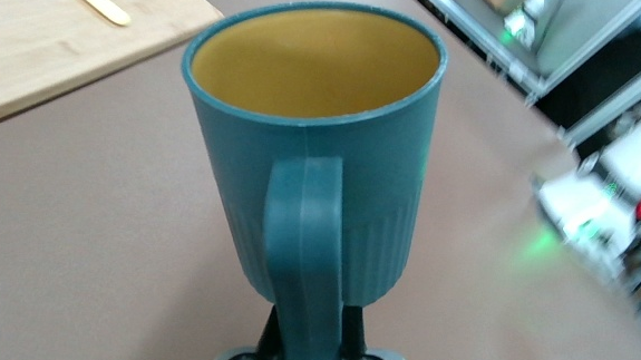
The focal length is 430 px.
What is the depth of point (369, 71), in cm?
16.3
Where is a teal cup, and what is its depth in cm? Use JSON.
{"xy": [313, 95], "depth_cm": 17.4}
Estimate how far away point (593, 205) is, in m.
0.815
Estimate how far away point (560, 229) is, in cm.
84.4
